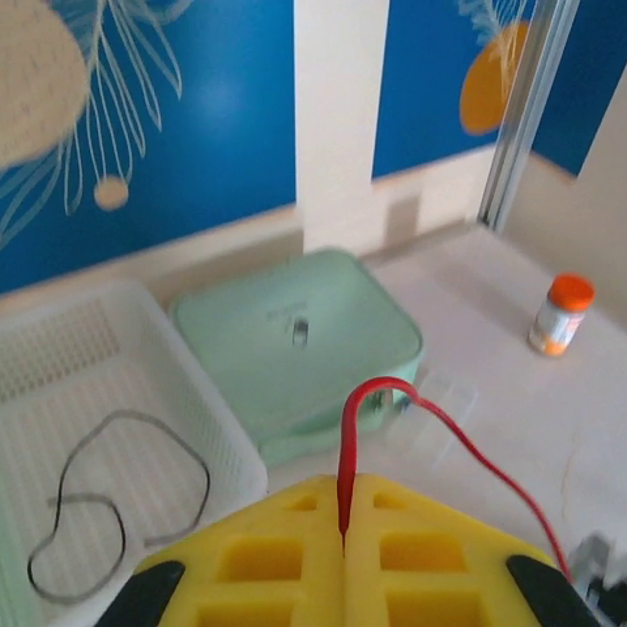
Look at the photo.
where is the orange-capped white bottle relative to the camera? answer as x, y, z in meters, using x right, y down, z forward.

0.288, -0.023, 0.634

